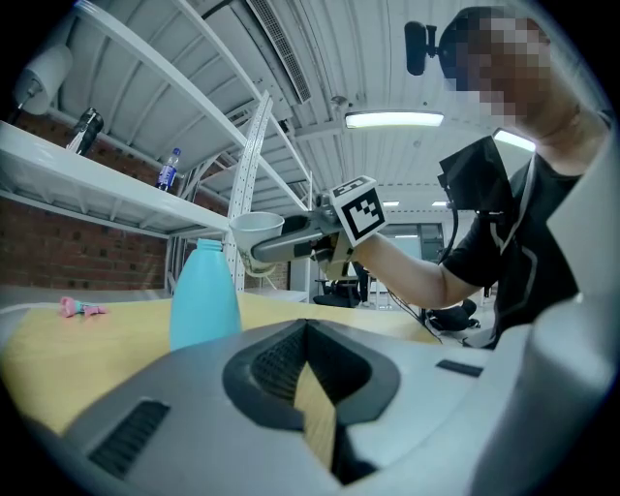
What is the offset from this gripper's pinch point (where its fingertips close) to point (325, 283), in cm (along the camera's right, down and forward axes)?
(22.3, 47.7, 203.9)

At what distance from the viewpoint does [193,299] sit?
4.24 inches

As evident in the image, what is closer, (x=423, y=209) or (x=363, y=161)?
(x=363, y=161)

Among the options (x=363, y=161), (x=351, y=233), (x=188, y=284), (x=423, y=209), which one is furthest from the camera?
(x=423, y=209)

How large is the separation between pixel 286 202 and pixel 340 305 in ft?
4.37

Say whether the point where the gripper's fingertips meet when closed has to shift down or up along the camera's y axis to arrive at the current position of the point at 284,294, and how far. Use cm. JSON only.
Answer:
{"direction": "down", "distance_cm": 37.2}

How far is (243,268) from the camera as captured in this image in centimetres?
60.2

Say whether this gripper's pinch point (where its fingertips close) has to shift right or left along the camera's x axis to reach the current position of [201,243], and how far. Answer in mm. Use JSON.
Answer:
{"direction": "left", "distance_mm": 117}

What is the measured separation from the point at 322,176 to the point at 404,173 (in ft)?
6.01

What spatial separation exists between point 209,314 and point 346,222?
0.586 feet

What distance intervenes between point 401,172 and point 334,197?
3492mm

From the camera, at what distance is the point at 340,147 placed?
2181 mm

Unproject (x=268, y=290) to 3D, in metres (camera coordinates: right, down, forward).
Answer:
(-0.428, 0.442, 1.469)

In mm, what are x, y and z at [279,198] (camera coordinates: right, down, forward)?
(-253, -422, 1178)

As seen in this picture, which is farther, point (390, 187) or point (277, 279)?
point (390, 187)

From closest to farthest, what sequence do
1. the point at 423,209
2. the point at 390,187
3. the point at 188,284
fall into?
1. the point at 188,284
2. the point at 390,187
3. the point at 423,209

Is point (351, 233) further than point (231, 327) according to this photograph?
Yes

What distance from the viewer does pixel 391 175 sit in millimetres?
2801

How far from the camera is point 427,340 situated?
18.2cm

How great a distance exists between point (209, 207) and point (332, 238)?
126.1cm

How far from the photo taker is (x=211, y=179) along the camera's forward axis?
85.1 cm

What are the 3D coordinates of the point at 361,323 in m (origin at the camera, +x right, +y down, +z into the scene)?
(0.113, 0.163, 0.286)

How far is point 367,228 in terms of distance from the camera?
0.19m

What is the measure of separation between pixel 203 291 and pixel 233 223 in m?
0.12

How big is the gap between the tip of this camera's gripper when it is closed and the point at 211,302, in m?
0.10

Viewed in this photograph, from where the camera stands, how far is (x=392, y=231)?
4.64 metres

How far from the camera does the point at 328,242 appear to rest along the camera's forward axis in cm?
22.1
